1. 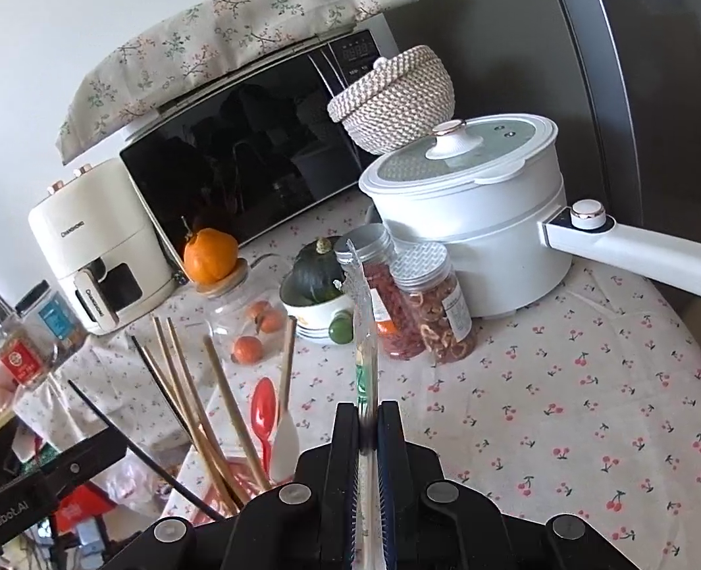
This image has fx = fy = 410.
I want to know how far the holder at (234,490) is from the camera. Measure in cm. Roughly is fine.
27
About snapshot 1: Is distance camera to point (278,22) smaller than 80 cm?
yes
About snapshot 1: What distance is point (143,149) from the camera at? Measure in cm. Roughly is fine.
54
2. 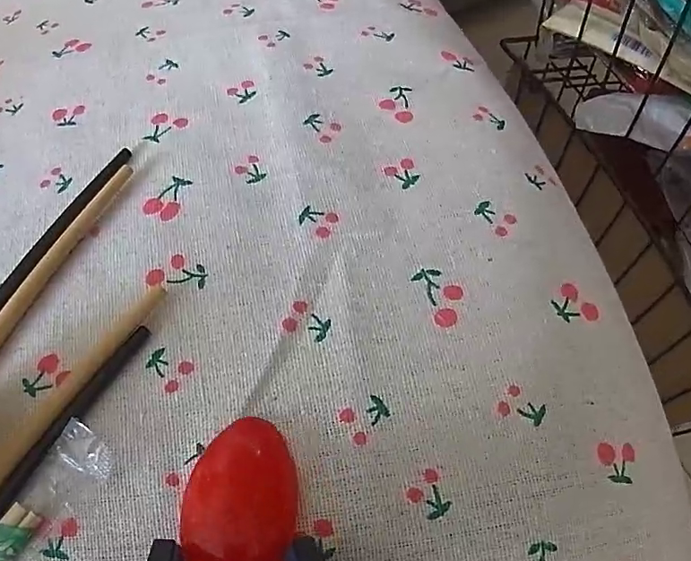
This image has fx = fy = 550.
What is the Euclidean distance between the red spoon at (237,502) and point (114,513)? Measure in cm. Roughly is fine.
3
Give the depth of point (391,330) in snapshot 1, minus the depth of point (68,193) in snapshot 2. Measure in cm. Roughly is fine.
26
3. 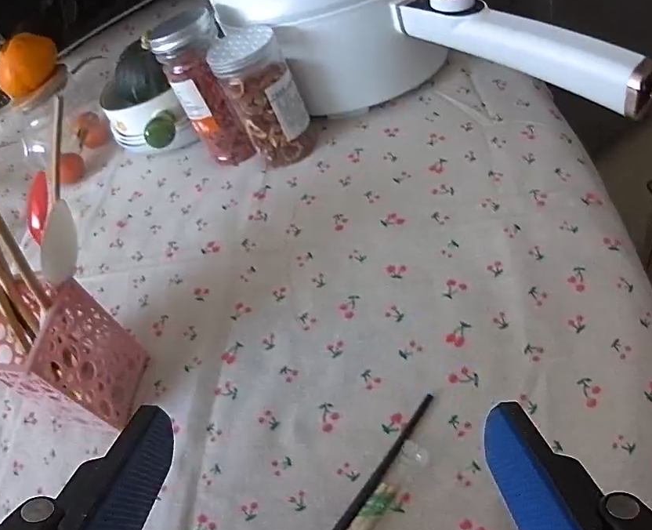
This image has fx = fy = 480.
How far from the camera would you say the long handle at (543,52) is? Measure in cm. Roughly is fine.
27
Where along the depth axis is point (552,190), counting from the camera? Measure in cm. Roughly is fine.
33
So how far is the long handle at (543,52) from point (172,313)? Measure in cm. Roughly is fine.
33
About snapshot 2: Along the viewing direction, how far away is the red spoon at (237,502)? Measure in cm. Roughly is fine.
11
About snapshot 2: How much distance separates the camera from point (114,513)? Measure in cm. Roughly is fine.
12
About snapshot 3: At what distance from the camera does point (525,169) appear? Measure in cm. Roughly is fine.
35
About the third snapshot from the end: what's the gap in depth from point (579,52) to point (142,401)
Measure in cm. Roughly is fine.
27
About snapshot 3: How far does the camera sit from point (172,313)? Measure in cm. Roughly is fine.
36
